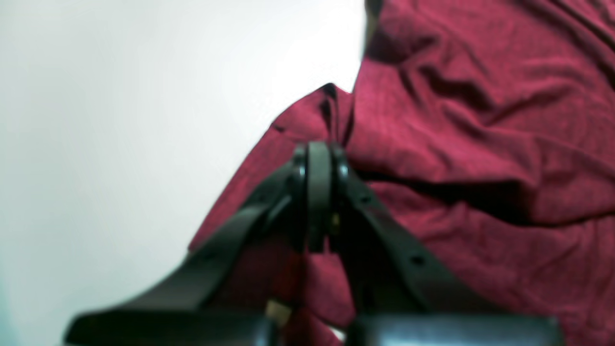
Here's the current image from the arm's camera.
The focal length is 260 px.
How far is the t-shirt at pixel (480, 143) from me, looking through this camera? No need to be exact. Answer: 7 in.
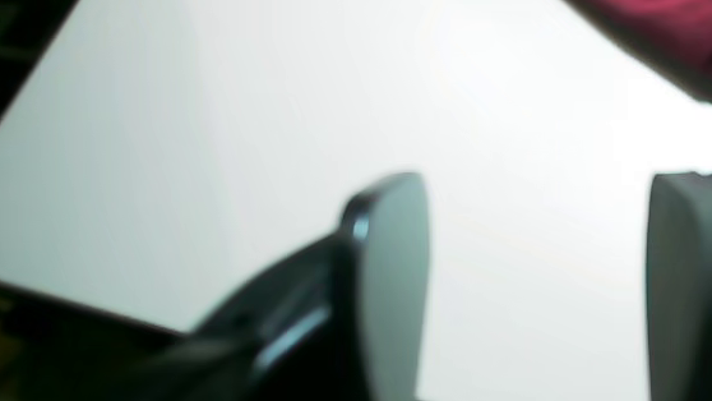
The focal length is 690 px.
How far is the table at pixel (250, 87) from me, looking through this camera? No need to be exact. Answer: 13 in.
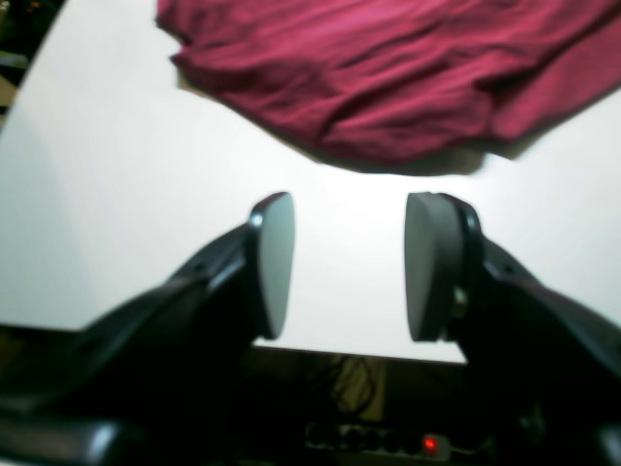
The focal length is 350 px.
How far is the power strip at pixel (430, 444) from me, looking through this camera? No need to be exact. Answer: 28 in.
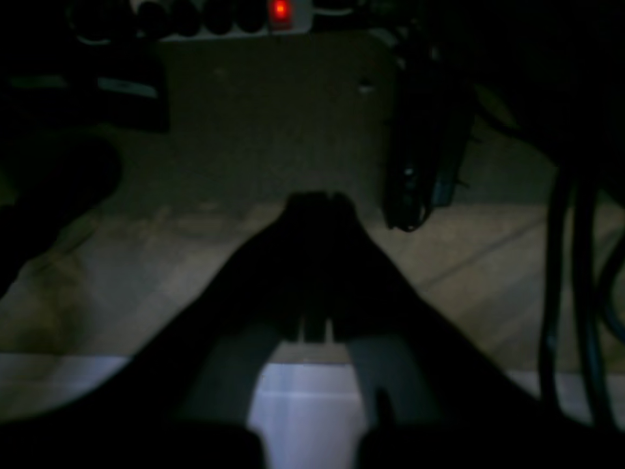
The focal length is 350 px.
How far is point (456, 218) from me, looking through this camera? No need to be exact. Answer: 29 in.
